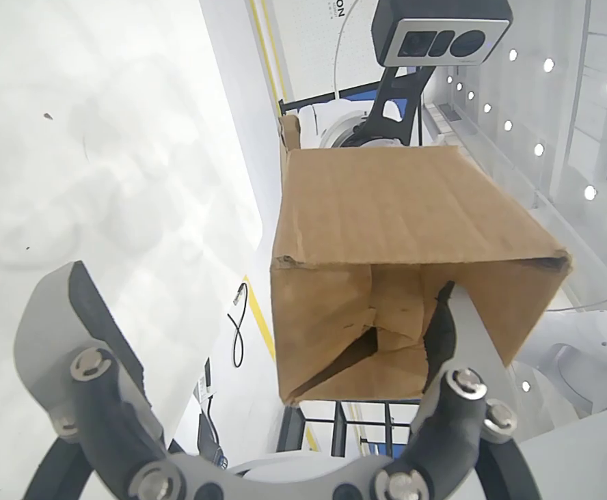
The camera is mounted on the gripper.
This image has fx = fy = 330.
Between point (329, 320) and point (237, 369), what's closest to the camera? Point (329, 320).
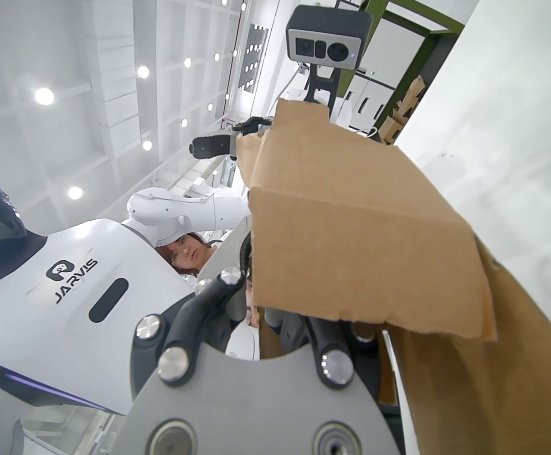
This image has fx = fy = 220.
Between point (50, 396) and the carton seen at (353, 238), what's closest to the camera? The carton seen at (353, 238).
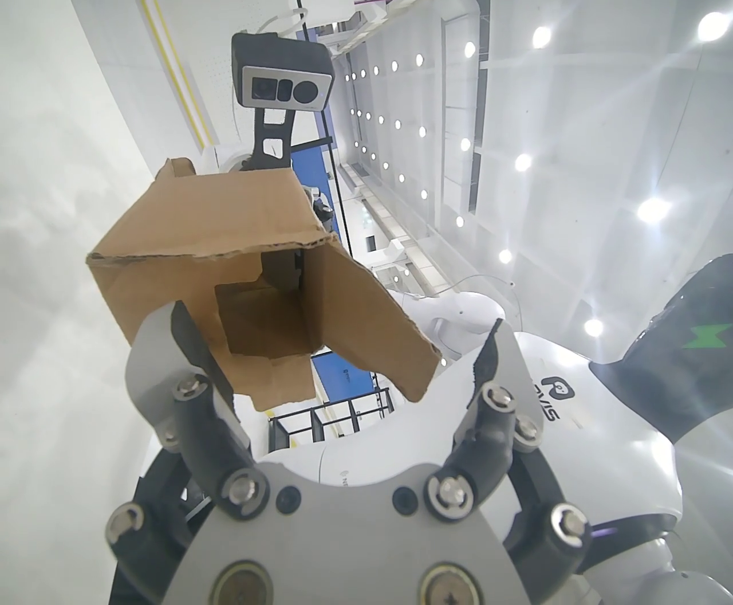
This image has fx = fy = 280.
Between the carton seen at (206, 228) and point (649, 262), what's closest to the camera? The carton seen at (206, 228).
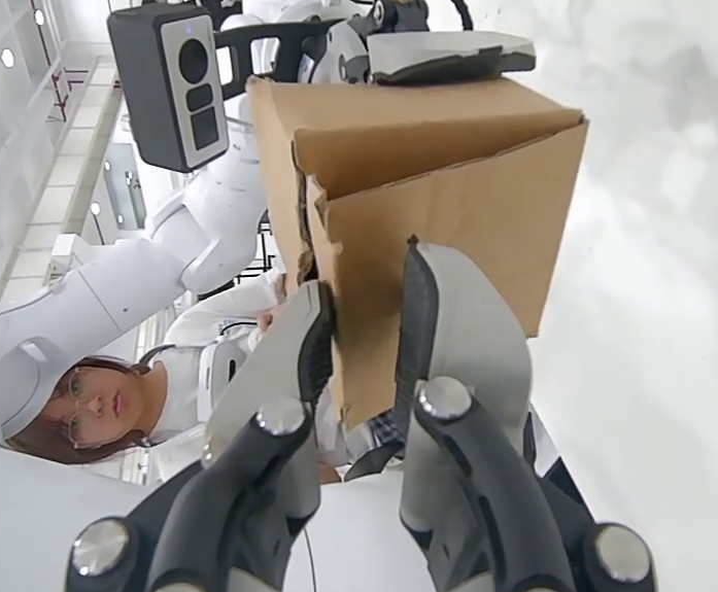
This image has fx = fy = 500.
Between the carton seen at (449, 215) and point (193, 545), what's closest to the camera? Point (193, 545).
